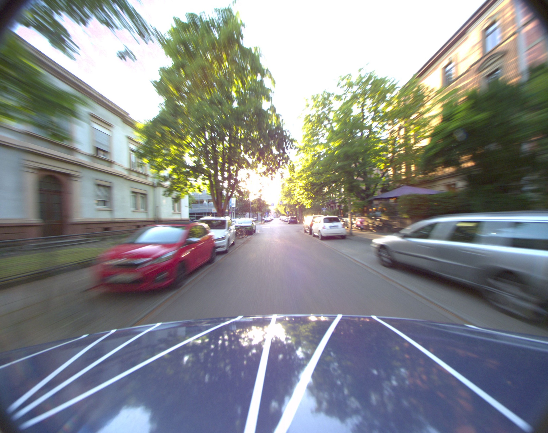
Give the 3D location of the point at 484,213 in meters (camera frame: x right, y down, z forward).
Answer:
(7.95, -0.19, 7.31)

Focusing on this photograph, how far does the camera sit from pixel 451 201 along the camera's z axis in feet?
36.3

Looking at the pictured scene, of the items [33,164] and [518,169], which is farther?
[33,164]

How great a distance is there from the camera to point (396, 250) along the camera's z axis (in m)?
4.79

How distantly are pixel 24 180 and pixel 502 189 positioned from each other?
2050 cm

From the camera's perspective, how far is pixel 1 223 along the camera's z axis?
26.7 feet

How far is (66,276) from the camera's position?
5.42 meters

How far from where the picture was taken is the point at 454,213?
11062 millimetres

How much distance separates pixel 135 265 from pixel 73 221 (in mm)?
11463

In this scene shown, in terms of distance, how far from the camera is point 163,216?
1941 cm

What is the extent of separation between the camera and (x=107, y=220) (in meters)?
13.3

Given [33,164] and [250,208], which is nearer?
[33,164]

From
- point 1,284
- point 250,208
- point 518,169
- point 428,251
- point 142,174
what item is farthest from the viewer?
point 250,208

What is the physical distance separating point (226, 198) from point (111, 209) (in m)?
8.24

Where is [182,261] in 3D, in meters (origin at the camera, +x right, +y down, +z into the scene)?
(-2.14, 0.97, 4.43)

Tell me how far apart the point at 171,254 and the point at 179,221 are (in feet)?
64.7

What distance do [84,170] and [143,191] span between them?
572cm

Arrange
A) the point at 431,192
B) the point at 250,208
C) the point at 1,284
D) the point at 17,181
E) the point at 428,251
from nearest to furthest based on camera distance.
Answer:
the point at 428,251, the point at 1,284, the point at 17,181, the point at 431,192, the point at 250,208

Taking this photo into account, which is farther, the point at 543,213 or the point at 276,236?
the point at 276,236

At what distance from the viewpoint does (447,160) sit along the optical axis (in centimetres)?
749

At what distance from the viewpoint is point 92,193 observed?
40.2ft

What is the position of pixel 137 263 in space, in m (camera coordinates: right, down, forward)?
(-2.70, 0.88, 3.77)

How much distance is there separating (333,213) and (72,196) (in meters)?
40.6
